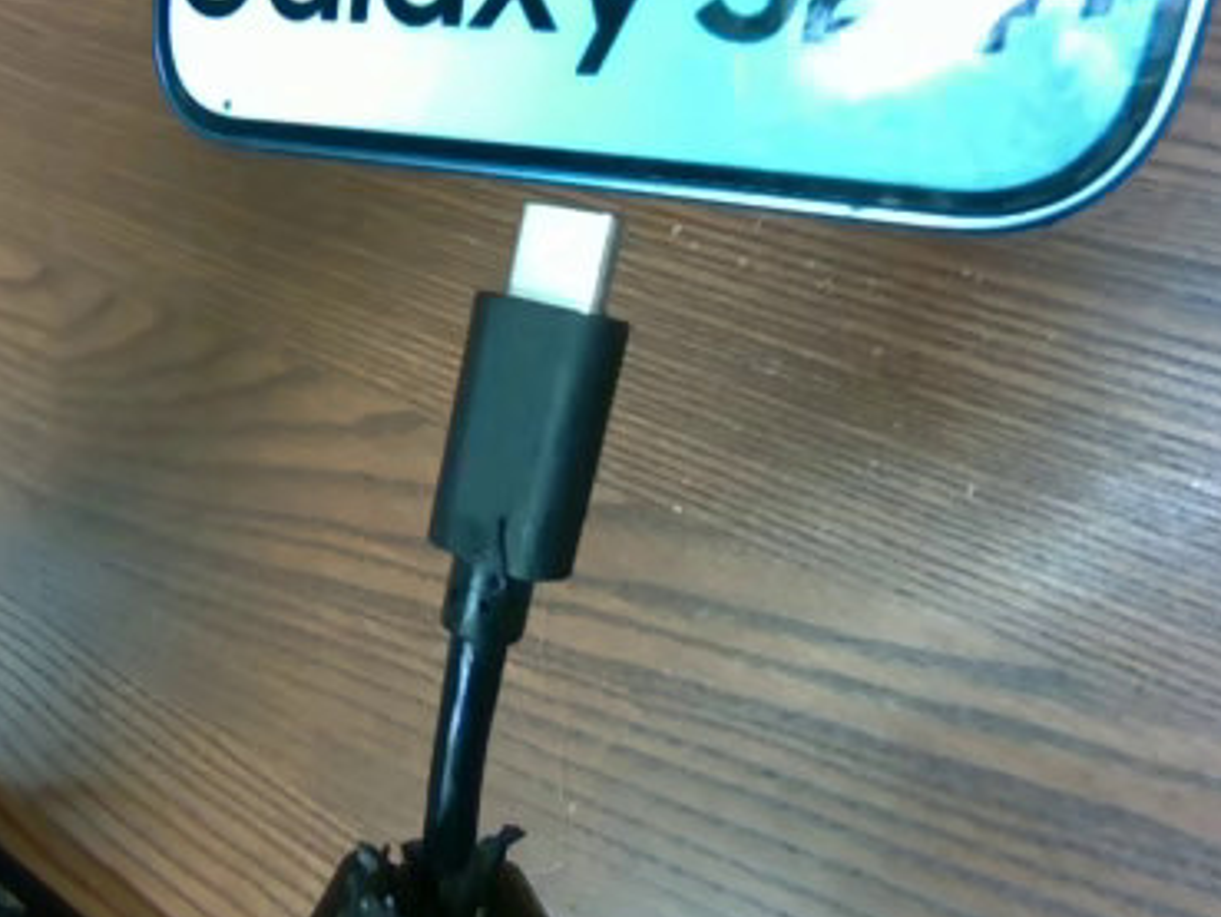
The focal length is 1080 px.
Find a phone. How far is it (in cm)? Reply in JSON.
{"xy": [878, 74], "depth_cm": 6.5}
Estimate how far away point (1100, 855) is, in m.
0.22
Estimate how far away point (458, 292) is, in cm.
31.3
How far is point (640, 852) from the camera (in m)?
0.27
